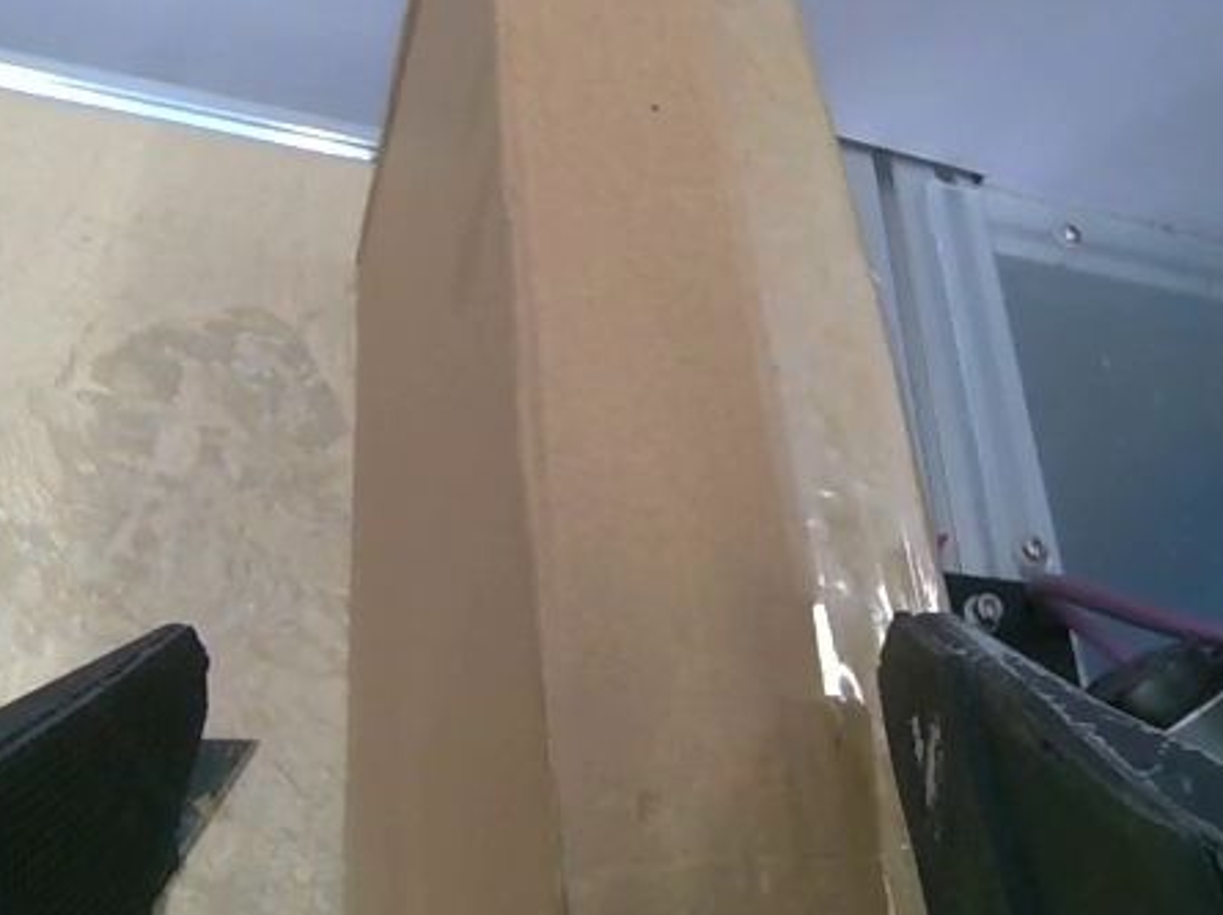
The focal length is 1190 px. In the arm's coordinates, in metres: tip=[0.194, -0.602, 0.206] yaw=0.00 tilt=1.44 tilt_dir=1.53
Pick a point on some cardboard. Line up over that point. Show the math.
Cardboard: at (641, 539)
Where the gripper would land: (559, 635)
Gap right in the image ≈ 0.009 m
Gap up in the image ≈ 0.013 m
Image right, in the arm's axes = (cos(yaw), sin(yaw)) = (cos(0.00), sin(0.00)) = (1.000, 0.000)
Image up, in the arm's axes = (-sin(yaw), cos(yaw)) = (0.000, 1.000)
Move = gap right × image right + gap up × image up = 0.009 × (1.000, 0.000) + 0.013 × (0.000, 1.000) = (0.009, 0.013) m
Goal = tip + move = (0.194, -0.602) + (0.009, 0.013) = (0.203, -0.589) m
Length of the move = √(0.009² + 0.013²) = 0.016 m
Lined up already (within 0.02 m)? 0.016 < 0.02, so yes
